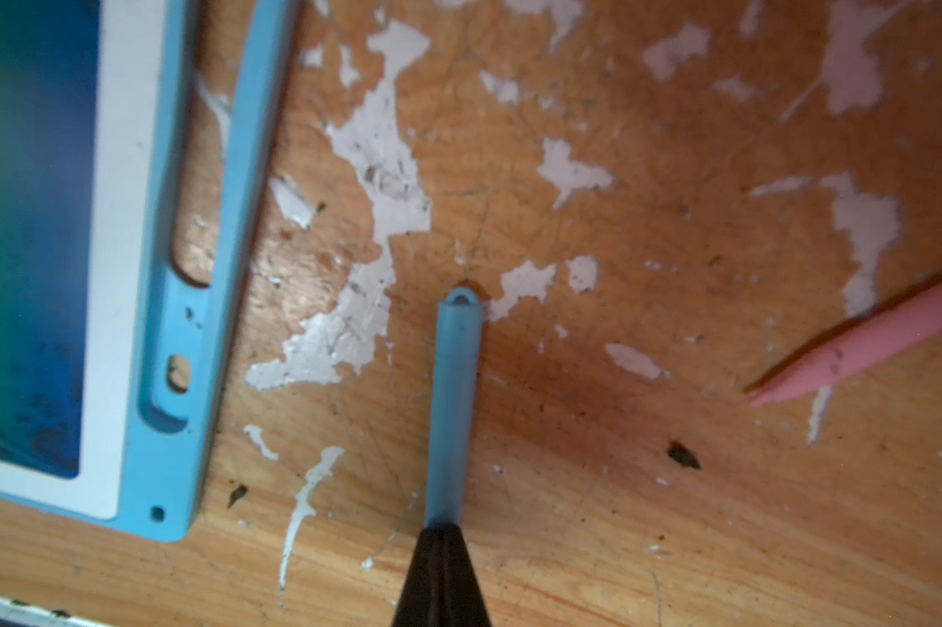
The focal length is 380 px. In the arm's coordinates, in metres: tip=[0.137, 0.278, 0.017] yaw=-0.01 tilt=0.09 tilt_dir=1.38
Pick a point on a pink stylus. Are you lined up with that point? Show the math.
Pink stylus: pixel (880, 335)
Where the gripper would land: (445, 536)
Error right in the picture ≈ 0.088 m
Error up in the picture ≈ 0.054 m
Picture right, in the arm's axes = (cos(yaw), sin(yaw)) = (cos(-0.01), sin(-0.01)) = (1.000, -0.010)
Picture up, in the arm's axes = (-sin(yaw), cos(yaw)) = (0.010, 1.000)
Move = error right × picture right + error up × picture up = 0.088 × (1.000, -0.010) + 0.054 × (0.010, 1.000) = (0.089, 0.053) m
New position = tip + move = (0.137, 0.278) + (0.089, 0.053) = (0.226, 0.331) m
Length of the move = √(0.089² + 0.053²) = 0.104 m
Lined up (within 0.02 m)? 0.104 ≥ 0.02, so no
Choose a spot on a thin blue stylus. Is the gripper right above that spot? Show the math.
Thin blue stylus: pixel (454, 411)
Where the gripper would land: (445, 536)
Error right in the picture ≈ 0.002 m
Error up in the picture ≈ 0.038 m
Picture right, in the arm's axes = (cos(yaw), sin(yaw)) = (cos(-0.01), sin(-0.01)) = (1.000, -0.010)
Picture up, in the arm's axes = (-sin(yaw), cos(yaw)) = (0.010, 1.000)
Move = error right × picture right + error up × picture up = 0.002 × (1.000, -0.010) + 0.038 × (0.010, 1.000) = (0.002, 0.038) m
New position = tip + move = (0.137, 0.278) + (0.002, 0.038) = (0.139, 0.316) m
Length of the move = √(0.002² + 0.038²) = 0.038 m
Lined up (within 0.02 m)? 0.038 ≥ 0.02, so no
